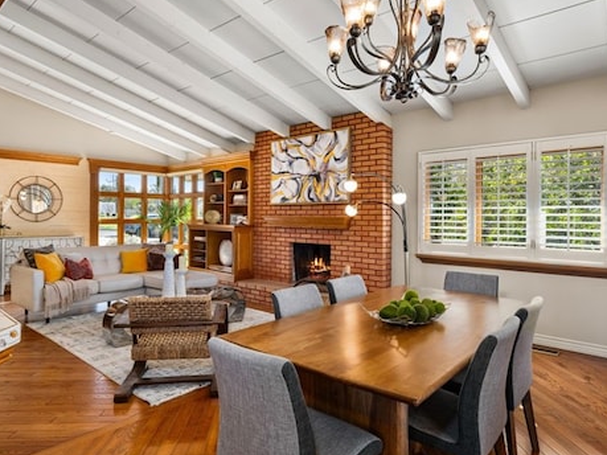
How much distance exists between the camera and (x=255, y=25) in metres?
3.24

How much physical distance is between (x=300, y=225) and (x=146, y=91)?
262 cm

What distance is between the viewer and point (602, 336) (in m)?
3.67

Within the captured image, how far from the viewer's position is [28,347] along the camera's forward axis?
395 cm

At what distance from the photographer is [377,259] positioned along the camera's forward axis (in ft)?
15.9

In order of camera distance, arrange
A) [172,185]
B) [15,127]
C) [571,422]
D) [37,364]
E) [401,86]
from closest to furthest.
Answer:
[401,86] → [571,422] → [37,364] → [15,127] → [172,185]

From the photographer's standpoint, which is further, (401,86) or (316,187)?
(316,187)

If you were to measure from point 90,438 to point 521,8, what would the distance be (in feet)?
13.0

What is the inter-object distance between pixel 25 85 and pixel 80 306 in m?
3.70

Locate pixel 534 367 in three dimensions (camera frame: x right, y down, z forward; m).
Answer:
(1.94, 1.17, 3.48)

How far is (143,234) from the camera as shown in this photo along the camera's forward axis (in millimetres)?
8205

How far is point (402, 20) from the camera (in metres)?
2.09

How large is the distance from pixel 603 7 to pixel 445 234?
240 centimetres

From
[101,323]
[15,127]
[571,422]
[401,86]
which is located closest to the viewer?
[401,86]

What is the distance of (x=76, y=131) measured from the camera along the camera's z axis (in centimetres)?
733

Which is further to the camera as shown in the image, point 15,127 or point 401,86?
point 15,127

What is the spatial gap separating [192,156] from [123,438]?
6192 millimetres

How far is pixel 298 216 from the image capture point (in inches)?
222

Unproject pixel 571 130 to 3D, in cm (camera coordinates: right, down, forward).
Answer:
(245, -89, 375)

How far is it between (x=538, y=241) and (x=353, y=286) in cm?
209

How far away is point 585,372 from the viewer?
11.0 feet

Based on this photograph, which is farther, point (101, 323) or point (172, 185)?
point (172, 185)

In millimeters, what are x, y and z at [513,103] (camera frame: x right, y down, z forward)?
(2091, -1231, 4084)
